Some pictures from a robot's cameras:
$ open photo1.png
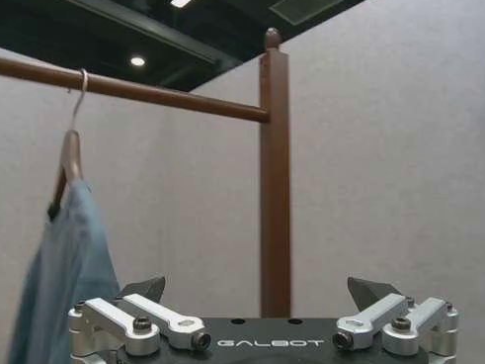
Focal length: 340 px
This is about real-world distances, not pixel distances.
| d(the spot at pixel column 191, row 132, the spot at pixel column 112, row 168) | 17.3 inches |
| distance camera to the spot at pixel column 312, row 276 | 45.4 inches |
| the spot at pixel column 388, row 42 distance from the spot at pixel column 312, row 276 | 31.9 inches |
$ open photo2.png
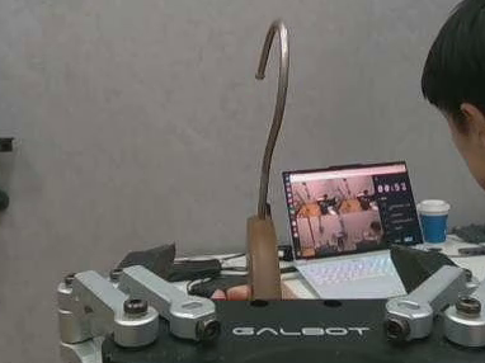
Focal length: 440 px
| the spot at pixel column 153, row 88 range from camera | 45.3 inches |
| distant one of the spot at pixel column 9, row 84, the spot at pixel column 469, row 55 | The spot at pixel column 9, row 84 |
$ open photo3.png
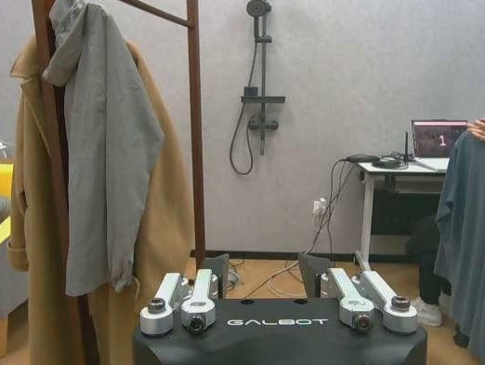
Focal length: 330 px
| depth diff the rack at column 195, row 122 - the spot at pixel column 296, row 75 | -26.1 inches |
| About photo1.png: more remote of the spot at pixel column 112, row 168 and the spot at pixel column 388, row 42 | The spot at pixel column 112, row 168 |
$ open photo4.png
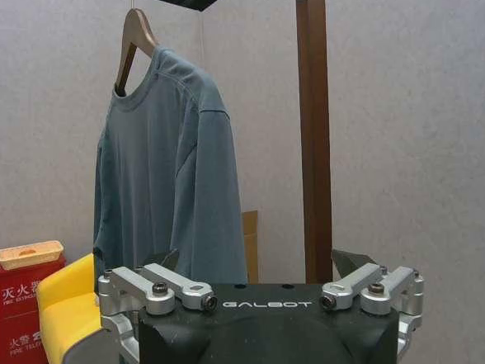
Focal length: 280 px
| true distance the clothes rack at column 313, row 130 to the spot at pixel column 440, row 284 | 32.4 inches |
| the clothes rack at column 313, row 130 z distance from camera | 17.8 inches |
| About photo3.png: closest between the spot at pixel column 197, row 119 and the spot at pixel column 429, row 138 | The spot at pixel column 197, row 119 |
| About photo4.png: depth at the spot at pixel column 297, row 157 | 53.6 inches |
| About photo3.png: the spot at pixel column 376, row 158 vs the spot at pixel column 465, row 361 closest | The spot at pixel column 465, row 361 |
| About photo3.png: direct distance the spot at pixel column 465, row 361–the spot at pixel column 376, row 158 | 38.8 inches |
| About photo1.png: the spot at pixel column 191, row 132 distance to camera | 65.8 inches |
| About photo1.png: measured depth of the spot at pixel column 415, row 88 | 40.6 inches |
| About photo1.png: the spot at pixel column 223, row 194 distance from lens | 61.9 inches |
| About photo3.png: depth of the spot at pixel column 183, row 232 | 29.5 inches |
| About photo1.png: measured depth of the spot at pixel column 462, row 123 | 36.3 inches |
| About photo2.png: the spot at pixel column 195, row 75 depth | 45.4 inches |
